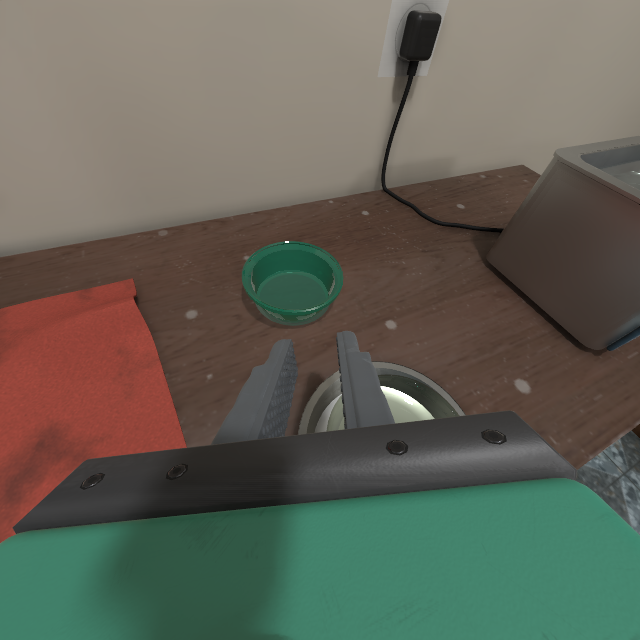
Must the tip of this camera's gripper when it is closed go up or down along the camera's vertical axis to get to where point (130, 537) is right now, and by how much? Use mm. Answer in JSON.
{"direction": "down", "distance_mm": 18}

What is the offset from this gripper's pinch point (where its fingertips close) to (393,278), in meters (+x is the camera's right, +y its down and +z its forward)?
(0.090, -0.071, 0.164)

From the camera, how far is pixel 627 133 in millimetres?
693

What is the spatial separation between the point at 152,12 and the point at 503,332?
0.440 m

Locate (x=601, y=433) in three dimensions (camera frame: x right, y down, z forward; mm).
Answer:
(244, 98, 252)

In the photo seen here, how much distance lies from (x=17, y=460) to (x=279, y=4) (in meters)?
0.438

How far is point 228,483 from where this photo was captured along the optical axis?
6.1cm

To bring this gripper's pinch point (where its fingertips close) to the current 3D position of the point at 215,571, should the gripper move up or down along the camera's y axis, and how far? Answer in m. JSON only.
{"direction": "down", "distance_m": 0.017}

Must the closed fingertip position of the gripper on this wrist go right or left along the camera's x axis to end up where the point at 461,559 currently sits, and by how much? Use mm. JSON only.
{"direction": "right", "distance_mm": 22}

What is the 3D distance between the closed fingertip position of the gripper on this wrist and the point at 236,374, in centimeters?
10.5

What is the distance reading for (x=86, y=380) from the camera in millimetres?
240

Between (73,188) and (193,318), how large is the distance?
0.200 meters

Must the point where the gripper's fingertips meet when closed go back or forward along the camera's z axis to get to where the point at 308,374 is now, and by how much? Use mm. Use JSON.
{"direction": "forward", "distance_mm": 78}

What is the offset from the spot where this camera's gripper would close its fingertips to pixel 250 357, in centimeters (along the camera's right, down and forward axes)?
(-6.2, 1.4, 8.3)

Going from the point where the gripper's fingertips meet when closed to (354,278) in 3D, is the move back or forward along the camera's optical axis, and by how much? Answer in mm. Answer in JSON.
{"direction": "forward", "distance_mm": 158}

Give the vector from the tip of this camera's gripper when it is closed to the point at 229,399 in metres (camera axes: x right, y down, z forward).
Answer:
(-0.073, 0.045, 0.058)

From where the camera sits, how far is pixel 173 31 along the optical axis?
25.9 cm

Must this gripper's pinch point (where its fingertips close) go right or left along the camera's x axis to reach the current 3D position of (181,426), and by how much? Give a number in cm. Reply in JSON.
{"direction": "left", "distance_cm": 10.6}

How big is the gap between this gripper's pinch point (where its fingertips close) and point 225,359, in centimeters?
11.7

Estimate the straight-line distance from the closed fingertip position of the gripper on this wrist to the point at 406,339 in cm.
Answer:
14.2
